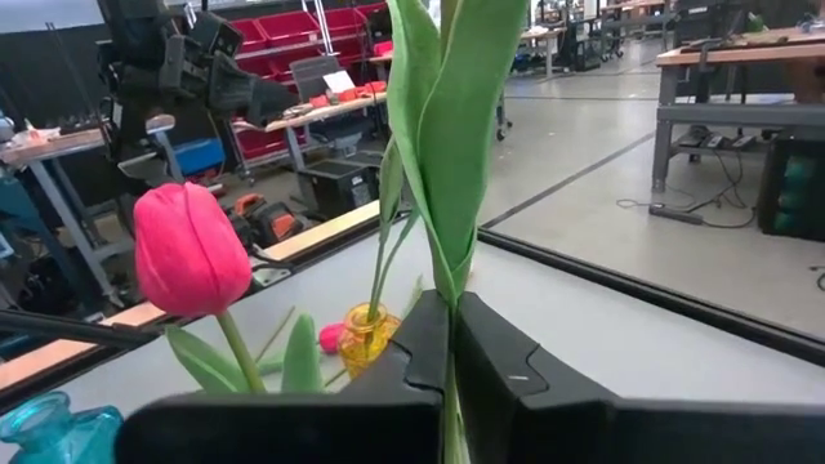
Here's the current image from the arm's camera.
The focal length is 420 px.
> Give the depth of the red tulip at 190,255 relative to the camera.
About 13.2 cm.
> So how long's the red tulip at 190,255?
About 4.5 cm.
